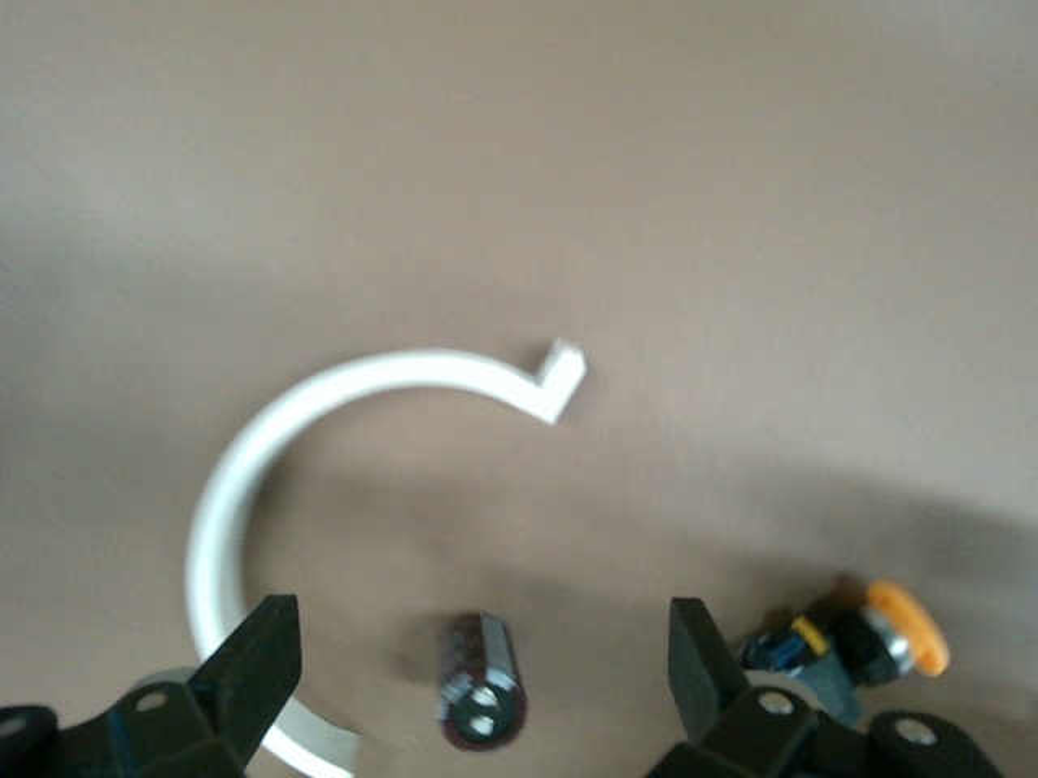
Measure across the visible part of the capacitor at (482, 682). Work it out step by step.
Actual size ≈ 2.8 cm
Opposite edges: (438, 682), (521, 682)
Size in the image = 521 − 438 = 83 px
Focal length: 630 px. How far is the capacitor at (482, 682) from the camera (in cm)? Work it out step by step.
Depth = focal length × actual size ÷ size in the image = 630 × 2.8 ÷ 83 = 21.3 cm
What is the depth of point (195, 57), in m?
0.218
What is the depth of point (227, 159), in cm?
22.2
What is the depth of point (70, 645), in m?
0.228
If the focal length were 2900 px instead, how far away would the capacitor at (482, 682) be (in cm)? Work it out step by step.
Depth = focal length × actual size ÷ size in the image = 2900 × 2.8 ÷ 83 = 97.8 cm
